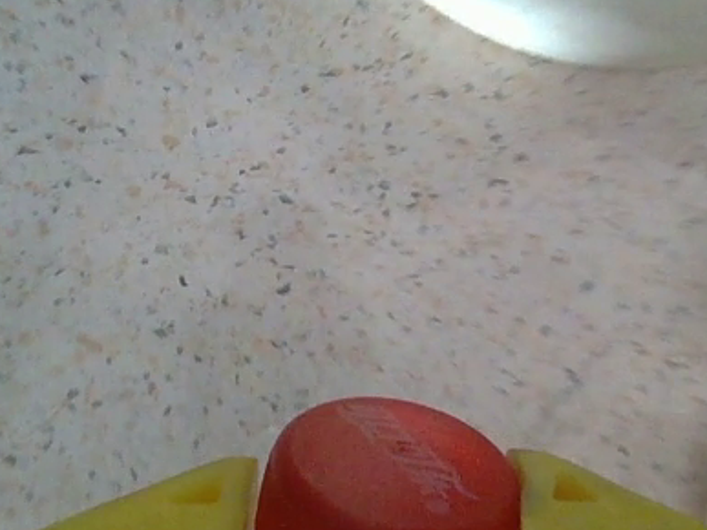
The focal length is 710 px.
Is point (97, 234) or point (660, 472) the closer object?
point (97, 234)

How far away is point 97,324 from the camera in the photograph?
0.20 metres

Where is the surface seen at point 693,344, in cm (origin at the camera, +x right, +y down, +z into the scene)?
(10.6, 2.5, 22.0)

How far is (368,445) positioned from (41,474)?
0.15 m

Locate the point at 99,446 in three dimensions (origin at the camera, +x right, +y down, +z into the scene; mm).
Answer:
(-71, 51, 202)

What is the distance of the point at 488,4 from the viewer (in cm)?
18.1

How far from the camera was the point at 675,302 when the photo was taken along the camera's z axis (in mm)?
219

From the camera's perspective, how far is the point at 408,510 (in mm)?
80

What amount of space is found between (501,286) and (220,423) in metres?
0.09

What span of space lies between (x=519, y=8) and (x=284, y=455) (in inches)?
5.26

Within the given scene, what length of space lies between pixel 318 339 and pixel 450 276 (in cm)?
4.3

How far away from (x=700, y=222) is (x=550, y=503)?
17.1 cm

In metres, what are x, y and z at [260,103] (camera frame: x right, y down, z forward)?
(-0.027, -0.046, 0.203)

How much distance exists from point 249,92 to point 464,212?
7.2 cm

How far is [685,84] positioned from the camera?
0.710 ft

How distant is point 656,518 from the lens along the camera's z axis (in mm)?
73

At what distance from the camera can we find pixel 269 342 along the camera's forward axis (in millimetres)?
206

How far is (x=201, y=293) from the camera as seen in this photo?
203mm

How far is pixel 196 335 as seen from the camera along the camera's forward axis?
0.20 metres
